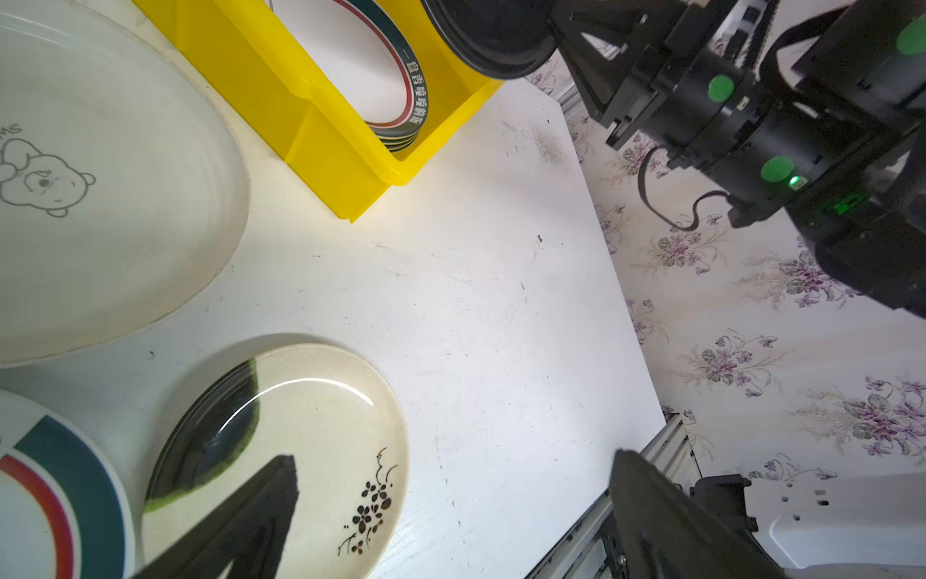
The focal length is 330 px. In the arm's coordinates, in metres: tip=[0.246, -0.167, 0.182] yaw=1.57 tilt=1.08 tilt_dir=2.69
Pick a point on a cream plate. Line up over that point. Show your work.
Cream plate: pixel (306, 403)
Spot straight below the gripper: (287, 466)
Error right in the image ~ 0.005 m
Error up in the image ~ 0.037 m
Image right, in the arm's axes = (cos(yaw), sin(yaw)) = (cos(1.57), sin(1.57)) = (0.001, 1.000)
Image up, in the arm's axes = (-sin(yaw), cos(yaw)) = (-1.000, 0.001)
Move = error right * image right + error up * image up = 0.005 * (0.001, 1.000) + 0.037 * (-1.000, 0.001) = (-0.037, 0.005) m
New position = tip + move = (0.246, -0.167) + (-0.037, 0.005) = (0.209, -0.162) m
Distance to move = sqrt((-0.037)**2 + 0.005**2) = 0.037 m
Lined up before moving (within 0.02 m)? 0.037 >= 0.02, so no
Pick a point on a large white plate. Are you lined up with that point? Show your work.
Large white plate: pixel (123, 175)
Spot straight below the gripper: (287, 466)
Error right in the image ~ -0.129 m
Error up in the image ~ 0.153 m
Image right, in the arm's axes = (cos(yaw), sin(yaw)) = (cos(1.57), sin(1.57)) = (0.001, 1.000)
Image up, in the arm's axes = (-sin(yaw), cos(yaw)) = (-1.000, 0.001)
Move = error right * image right + error up * image up = -0.129 * (0.001, 1.000) + 0.153 * (-1.000, 0.001) = (-0.153, -0.129) m
New position = tip + move = (0.246, -0.167) + (-0.153, -0.129) = (0.093, -0.296) m
Distance to move = sqrt((-0.153)**2 + (-0.129)**2) = 0.200 m
Lined up (within 0.02 m)? 0.200 >= 0.02, so no
